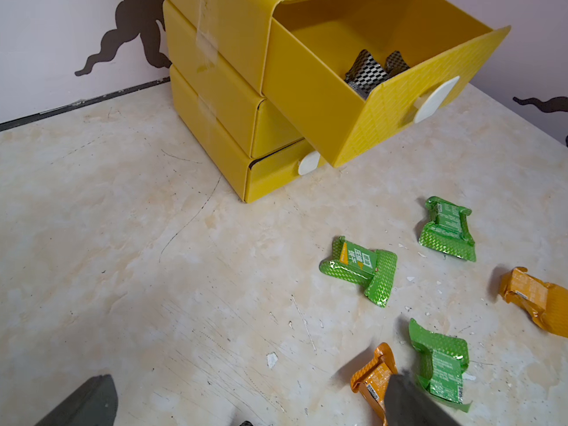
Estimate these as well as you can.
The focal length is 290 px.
The gripper should point straight at the drawer at (253, 121). How far must it move in each in-plane direction?
Answer:
10 millimeters right, 45 millimeters up
I'm aiming for the green packet at (363, 266): left or right from here?
Answer:
Right
How far ahead of the fingertips is the drawer at (253, 121), measured along the gripper's pointing direction?
Answer:
Around 233 millimeters
